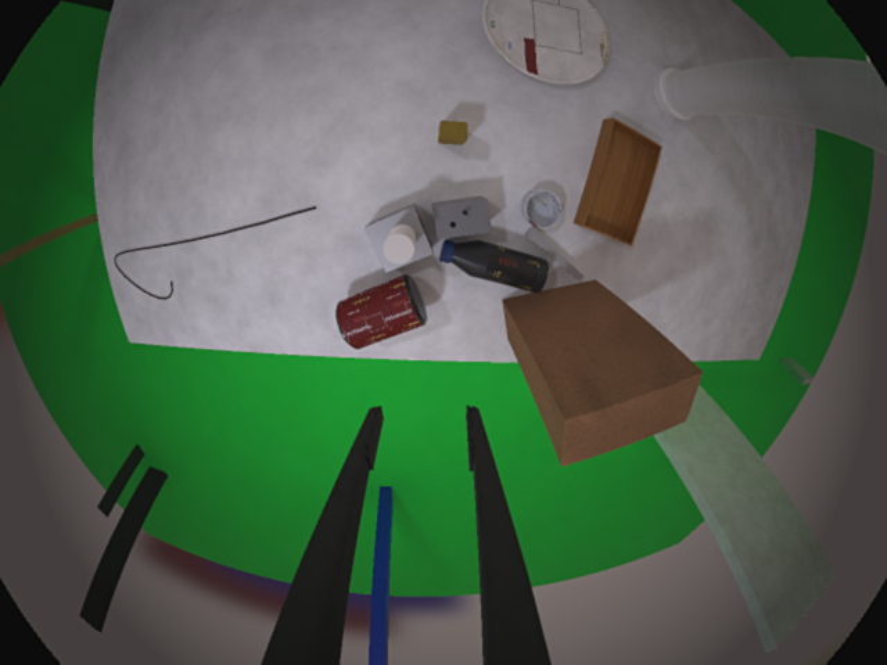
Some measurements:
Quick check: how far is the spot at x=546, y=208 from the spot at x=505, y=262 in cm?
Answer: 10.7
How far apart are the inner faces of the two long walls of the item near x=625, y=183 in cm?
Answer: 8.8
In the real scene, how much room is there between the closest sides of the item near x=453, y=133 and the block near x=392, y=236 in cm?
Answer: 8.7
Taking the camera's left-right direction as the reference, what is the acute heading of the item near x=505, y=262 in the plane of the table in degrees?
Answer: 14
